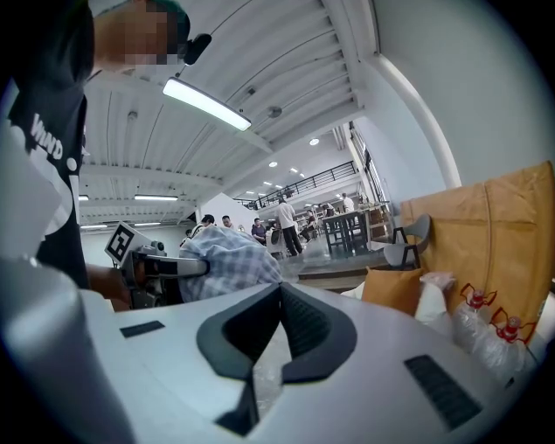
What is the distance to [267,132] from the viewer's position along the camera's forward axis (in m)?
2.245

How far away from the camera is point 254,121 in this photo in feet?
6.167

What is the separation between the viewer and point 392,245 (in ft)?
4.325

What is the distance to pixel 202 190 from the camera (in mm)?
4003

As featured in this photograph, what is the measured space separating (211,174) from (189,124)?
1.739m

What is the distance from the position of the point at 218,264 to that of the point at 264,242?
4.036m

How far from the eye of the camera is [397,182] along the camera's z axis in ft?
5.288

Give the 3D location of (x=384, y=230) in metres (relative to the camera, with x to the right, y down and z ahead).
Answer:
(2.633, 0.214, 2.738)

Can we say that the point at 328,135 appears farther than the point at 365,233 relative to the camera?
Yes

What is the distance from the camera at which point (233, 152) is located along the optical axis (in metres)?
2.595

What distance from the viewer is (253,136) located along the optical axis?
2.160m

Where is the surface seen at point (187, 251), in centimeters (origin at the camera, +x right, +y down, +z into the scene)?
(-15.0, 4.9, 19.3)

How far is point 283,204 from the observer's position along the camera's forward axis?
356.0 cm

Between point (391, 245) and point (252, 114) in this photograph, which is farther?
point (252, 114)

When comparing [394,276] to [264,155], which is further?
[264,155]

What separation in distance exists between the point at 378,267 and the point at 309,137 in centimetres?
253.1

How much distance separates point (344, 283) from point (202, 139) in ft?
10.762

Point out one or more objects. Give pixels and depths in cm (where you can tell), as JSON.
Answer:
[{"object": "cloth", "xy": [222, 260], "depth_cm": 18.2}, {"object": "orange cushion", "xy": [396, 286]}]
